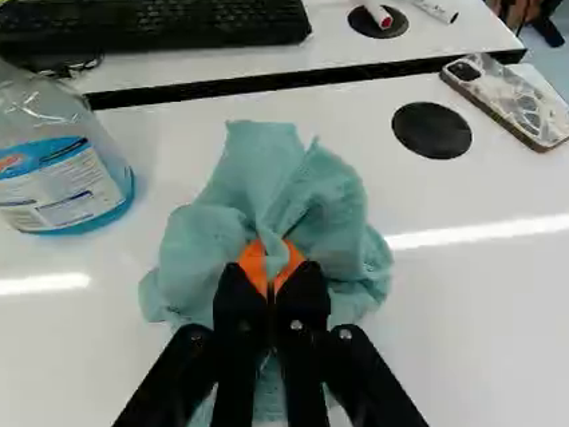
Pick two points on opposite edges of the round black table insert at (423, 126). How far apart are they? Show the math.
Physical size: about 9.3 cm
Edges: (395, 112), (469, 149)
Size in pixels = sqrt((469 - 395)^2 + (149 - 112)^2) = 83 px
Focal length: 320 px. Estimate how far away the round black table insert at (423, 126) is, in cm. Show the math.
Depth = focal length * physical size / size in pixels = 320 * 9.3 / 83 = 35.9 cm
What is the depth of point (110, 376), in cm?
24.4
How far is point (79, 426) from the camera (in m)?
0.226
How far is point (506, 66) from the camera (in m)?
0.435
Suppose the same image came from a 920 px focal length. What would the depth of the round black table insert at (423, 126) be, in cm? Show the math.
Depth = focal length * physical size / size in pixels = 920 * 9.3 / 83 = 103.1 cm
